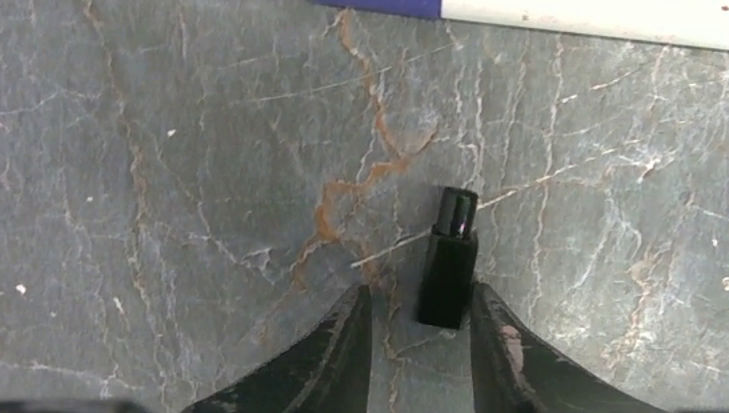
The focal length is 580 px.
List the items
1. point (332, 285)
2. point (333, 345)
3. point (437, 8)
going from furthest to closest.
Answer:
point (332, 285) > point (437, 8) > point (333, 345)

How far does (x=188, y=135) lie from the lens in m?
0.152

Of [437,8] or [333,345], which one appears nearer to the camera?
[333,345]

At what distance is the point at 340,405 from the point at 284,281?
7.9 cm

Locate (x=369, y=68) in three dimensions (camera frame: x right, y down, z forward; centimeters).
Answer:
(0.2, -3.4, 14.2)

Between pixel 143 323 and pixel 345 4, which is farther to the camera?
pixel 143 323

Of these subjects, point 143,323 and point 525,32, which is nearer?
point 525,32

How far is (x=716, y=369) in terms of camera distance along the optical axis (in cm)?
14.4

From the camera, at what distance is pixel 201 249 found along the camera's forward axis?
0.158 m

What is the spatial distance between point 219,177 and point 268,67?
3.1cm

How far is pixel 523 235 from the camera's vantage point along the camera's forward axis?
5.69 inches

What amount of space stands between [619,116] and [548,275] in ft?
0.143

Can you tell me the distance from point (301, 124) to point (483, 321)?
0.222ft

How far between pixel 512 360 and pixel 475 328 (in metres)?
0.034

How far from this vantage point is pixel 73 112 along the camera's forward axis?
15.6 cm

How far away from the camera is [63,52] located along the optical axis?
153mm

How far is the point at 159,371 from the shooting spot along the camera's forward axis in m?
0.167

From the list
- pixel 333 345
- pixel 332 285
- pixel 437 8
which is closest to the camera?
pixel 333 345

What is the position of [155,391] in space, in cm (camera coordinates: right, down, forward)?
(-5.9, 5.2, 16.9)

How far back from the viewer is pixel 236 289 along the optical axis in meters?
0.159

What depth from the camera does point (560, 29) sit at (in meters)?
0.130

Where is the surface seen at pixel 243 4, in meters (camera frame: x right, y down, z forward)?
(-0.029, -0.049, 0.144)

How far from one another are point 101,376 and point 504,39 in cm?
14.3
